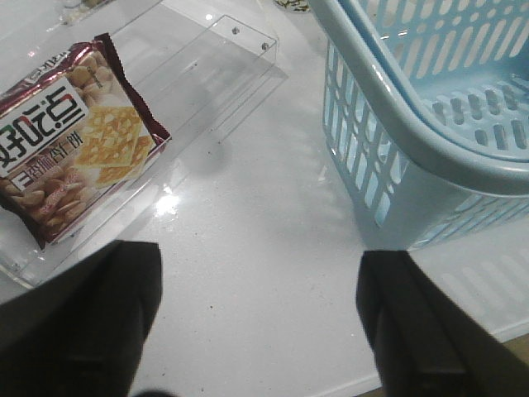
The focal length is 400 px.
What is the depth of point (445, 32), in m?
0.398
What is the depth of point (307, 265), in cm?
35.6
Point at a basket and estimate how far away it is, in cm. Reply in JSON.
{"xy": [405, 146], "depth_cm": 20.8}
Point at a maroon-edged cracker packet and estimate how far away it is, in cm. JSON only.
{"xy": [81, 134], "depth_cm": 32.5}
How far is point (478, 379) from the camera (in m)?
0.066
